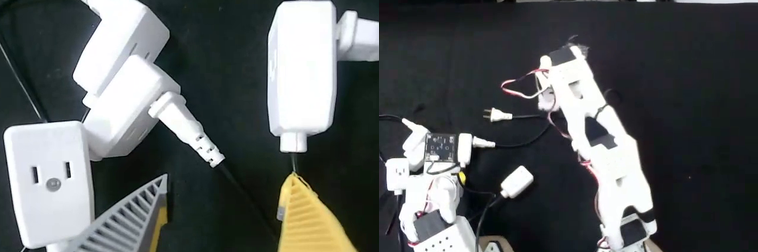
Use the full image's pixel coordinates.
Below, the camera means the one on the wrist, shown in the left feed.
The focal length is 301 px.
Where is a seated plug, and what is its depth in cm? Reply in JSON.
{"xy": [372, 38], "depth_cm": 10.9}
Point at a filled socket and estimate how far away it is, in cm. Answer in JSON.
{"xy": [302, 73], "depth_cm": 10.7}
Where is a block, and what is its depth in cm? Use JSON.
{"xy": [50, 180], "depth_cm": 12.0}
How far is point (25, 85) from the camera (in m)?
0.191
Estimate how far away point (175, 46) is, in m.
0.160
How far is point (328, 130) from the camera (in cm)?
13.0
